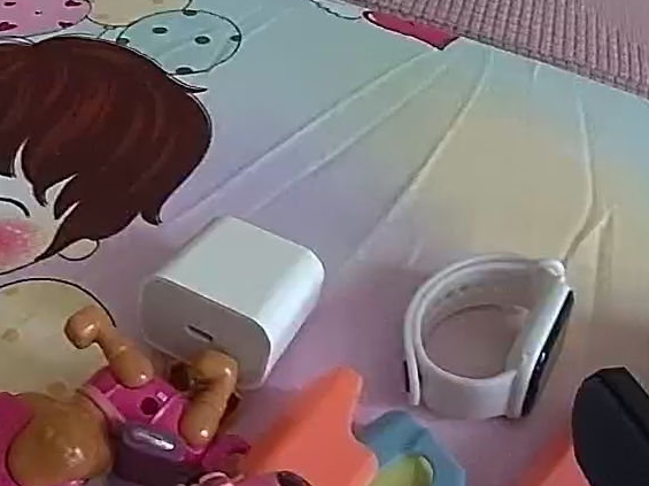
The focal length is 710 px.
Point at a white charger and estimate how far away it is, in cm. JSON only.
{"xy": [238, 291], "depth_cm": 19.6}
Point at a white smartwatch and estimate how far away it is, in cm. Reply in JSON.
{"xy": [532, 285], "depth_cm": 21.6}
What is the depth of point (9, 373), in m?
0.204
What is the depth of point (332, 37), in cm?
35.4
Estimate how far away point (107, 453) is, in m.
0.166
